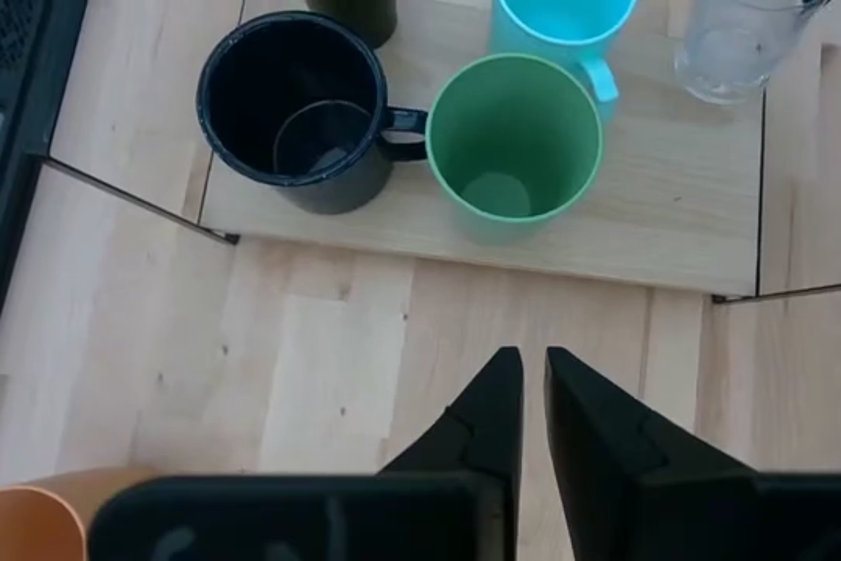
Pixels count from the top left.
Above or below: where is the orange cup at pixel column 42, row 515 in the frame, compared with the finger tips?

below

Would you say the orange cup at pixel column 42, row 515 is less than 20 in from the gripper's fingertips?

yep

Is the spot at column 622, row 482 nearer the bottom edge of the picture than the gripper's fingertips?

yep

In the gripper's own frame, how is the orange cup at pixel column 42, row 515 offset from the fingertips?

left 11.5 in; down 7.4 in; forward 5.9 in

